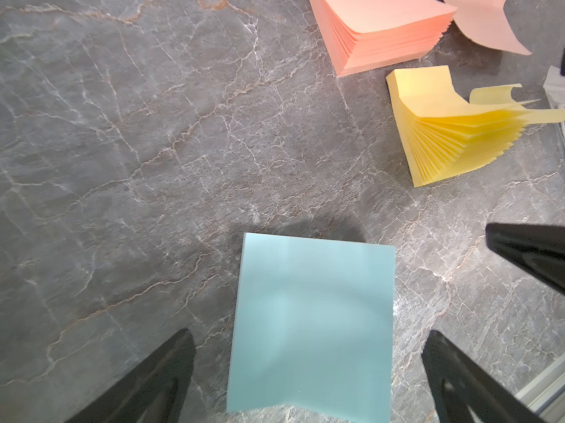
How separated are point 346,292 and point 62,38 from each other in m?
0.176

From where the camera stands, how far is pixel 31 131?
118mm

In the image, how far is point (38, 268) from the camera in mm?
113

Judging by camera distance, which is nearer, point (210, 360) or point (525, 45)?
point (210, 360)

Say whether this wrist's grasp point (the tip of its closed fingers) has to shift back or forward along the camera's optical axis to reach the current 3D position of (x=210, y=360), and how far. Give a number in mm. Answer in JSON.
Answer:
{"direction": "forward", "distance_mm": 26}

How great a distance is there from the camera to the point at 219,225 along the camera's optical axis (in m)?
0.128

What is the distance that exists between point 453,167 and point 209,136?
14.7 cm

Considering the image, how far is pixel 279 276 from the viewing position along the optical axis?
11.0 centimetres

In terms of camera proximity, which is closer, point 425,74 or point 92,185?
point 92,185

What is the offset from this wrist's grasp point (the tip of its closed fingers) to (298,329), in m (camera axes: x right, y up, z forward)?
(-0.002, 0.000, 0.012)

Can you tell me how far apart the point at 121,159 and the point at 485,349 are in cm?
25.0

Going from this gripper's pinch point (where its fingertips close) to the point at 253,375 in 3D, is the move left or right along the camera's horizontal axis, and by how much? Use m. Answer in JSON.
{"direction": "left", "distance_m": 0.022}

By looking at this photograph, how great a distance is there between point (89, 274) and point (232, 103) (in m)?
0.104

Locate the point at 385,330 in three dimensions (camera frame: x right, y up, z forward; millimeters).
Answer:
(48, -52, 106)

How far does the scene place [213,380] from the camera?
0.395ft

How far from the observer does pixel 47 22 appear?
0.123 meters

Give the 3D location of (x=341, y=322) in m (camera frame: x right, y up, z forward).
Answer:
(0.028, -0.047, 0.106)

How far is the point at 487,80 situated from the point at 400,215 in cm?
14.3

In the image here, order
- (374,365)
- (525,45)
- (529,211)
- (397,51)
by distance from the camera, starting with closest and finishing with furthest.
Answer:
1. (374,365)
2. (397,51)
3. (529,211)
4. (525,45)

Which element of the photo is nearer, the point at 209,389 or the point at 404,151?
the point at 209,389

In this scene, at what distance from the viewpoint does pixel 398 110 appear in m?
0.154

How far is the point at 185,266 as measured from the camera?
123 millimetres

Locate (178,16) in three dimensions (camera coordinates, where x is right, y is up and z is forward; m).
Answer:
(-0.057, 0.101, 0.136)

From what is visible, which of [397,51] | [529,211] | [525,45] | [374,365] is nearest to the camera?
[374,365]

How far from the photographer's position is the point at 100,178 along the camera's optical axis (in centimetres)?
12.0

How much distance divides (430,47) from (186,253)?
202 mm

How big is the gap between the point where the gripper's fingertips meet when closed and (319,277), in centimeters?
2.6
